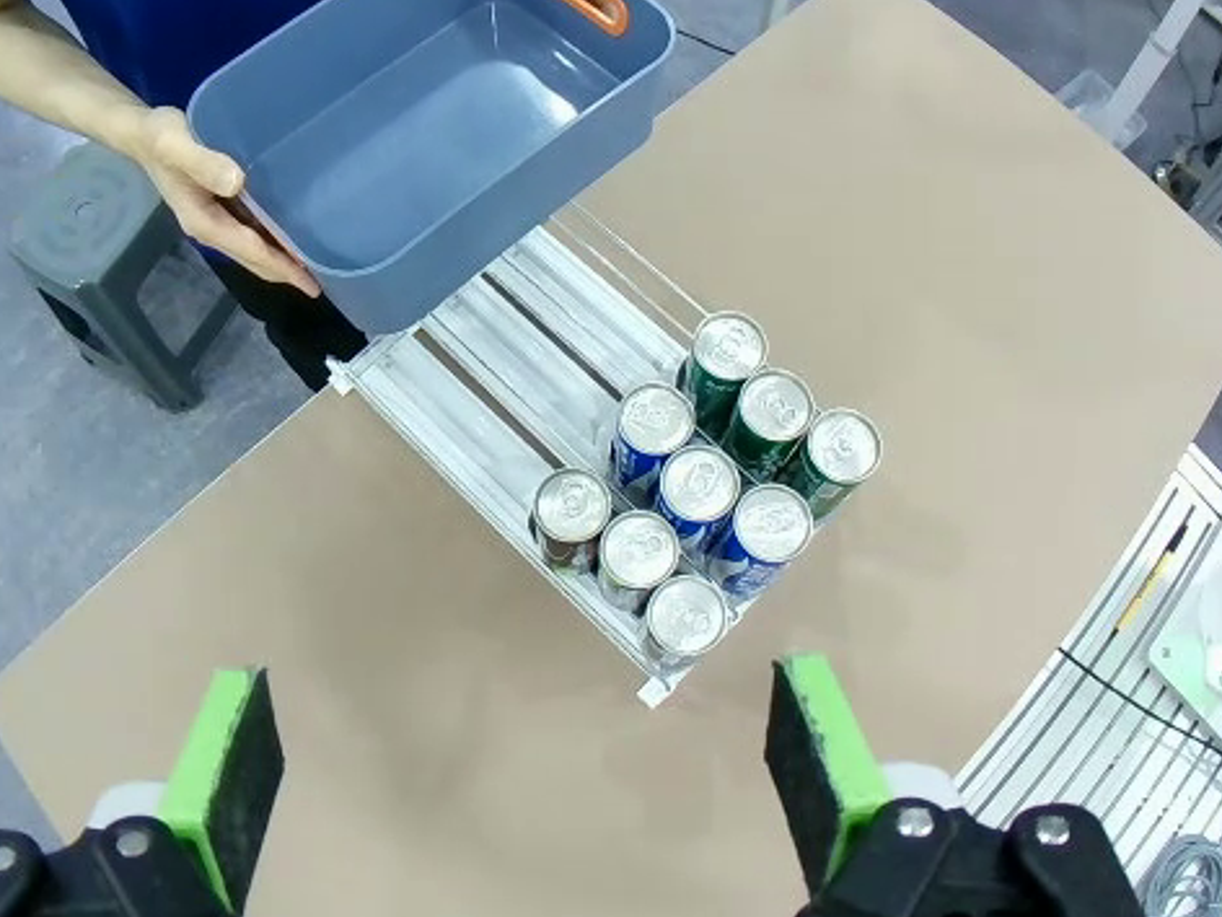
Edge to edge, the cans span 0.052 m.
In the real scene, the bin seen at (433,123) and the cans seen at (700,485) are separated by 0.311 m, point to point.
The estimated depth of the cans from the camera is 0.591 m.
